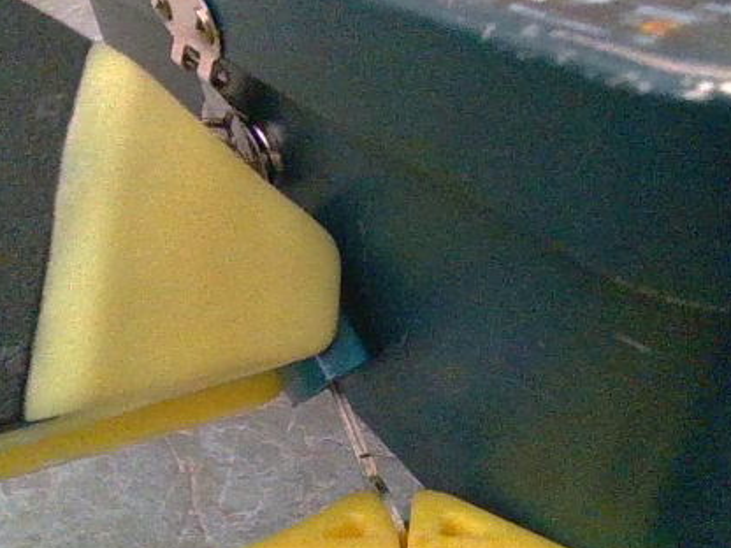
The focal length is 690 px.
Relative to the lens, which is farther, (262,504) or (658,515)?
(262,504)

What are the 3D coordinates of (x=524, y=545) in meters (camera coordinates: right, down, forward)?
(0.018, 0.030, 0.075)

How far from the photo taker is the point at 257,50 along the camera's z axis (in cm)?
8.5

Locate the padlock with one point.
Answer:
(320, 367)

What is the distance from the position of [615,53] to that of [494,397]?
4.4 cm

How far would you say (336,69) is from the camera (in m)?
0.070

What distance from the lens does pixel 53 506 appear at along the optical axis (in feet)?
0.695

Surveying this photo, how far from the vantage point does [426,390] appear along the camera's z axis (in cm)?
9.2

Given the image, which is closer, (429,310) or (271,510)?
(429,310)

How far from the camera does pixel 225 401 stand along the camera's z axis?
0.304 ft

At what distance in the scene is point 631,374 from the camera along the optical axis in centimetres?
5.5

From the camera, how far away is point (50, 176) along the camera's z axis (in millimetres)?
63

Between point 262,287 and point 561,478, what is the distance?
1.51 inches

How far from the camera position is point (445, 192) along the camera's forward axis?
0.223 ft

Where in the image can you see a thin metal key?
(364, 454)

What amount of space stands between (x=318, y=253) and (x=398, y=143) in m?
0.025

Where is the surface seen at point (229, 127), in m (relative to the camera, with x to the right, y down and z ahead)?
(-0.020, -0.022, 0.105)

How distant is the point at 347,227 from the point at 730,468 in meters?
0.055

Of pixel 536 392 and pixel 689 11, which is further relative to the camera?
pixel 536 392
